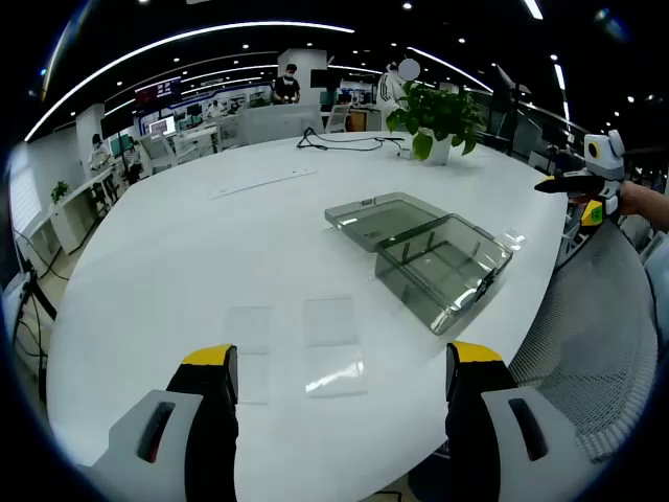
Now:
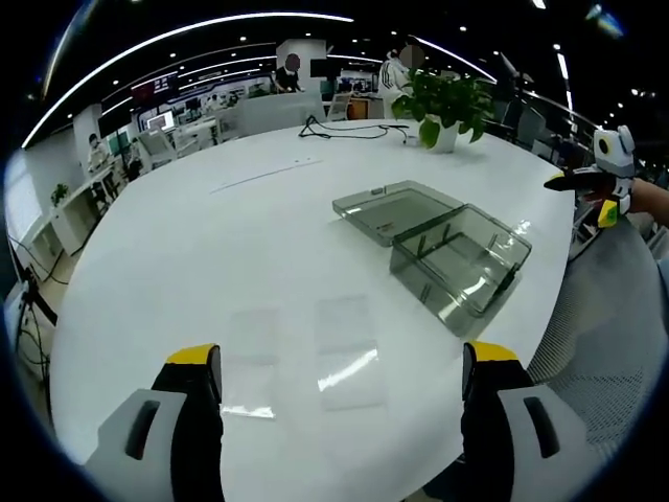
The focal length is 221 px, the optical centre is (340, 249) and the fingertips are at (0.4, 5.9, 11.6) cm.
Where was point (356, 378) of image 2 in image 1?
[340, 369]
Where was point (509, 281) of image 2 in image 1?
[488, 285]
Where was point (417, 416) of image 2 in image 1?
[399, 410]
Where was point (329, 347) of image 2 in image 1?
[316, 342]
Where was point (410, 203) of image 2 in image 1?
[398, 213]
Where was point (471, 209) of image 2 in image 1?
[456, 219]
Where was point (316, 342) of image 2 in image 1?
[304, 336]
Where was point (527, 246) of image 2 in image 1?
[509, 252]
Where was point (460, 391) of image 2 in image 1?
[443, 390]
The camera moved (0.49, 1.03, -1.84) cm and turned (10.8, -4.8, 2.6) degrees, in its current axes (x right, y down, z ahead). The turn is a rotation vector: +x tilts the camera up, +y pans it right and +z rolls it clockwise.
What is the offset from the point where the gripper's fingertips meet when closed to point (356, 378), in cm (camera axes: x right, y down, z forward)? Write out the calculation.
Match in image 1: (340, 369)
Lens distortion: too large to triangulate
Depth ~ 15.4 cm
Right of the camera ~ 1.3 cm
Down from the camera ~ 10.2 cm
From the fingertips = (right, down, depth) - fingertips = (1.3, 10.2, 15.4) - (0.4, 5.9, 11.6) = (0.9, 4.3, 3.8) cm
Between the fingers? no
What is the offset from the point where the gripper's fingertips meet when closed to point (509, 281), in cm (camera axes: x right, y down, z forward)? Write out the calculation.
Match in image 1: (488, 285)
Lens distortion: too large to triangulate
Depth ~ 17.1 cm
Right of the camera ~ 16.9 cm
Down from the camera ~ 3.2 cm
From the fingertips = (right, down, depth) - fingertips = (16.9, 3.2, 17.1) - (0.4, 5.9, 11.6) = (16.5, -2.7, 5.5) cm
Between the fingers? no
